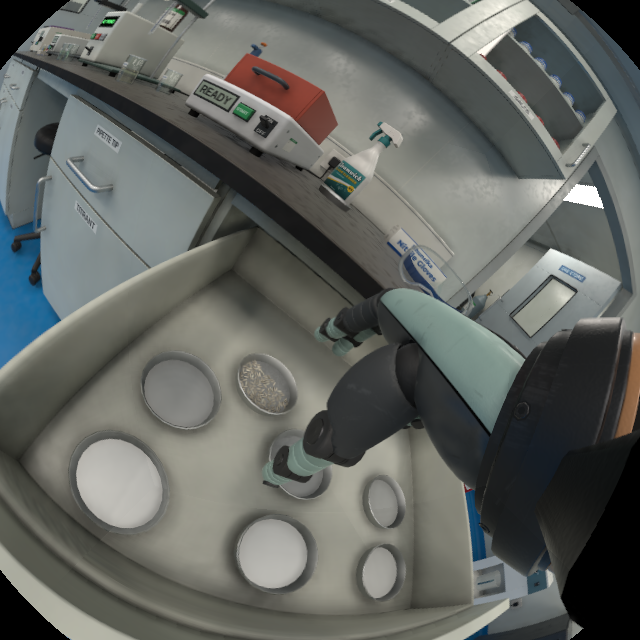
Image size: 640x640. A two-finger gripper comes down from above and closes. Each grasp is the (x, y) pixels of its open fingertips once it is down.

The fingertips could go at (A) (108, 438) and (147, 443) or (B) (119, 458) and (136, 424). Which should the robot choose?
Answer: B

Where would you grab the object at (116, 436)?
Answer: [[145, 474], [172, 464]]

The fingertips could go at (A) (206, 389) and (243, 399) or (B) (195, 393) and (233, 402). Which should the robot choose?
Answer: B

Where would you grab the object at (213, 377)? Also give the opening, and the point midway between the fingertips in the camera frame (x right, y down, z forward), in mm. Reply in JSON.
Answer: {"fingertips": [[201, 404], [225, 417]], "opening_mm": 29, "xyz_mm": [-114, 98, 233]}

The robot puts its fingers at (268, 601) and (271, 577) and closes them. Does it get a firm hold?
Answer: No

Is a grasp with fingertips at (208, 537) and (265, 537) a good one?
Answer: Yes

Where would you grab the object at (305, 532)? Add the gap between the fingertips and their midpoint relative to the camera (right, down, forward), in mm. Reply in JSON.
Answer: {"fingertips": [[289, 560], [323, 569]], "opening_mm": 46, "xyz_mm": [-13, 254, 162]}

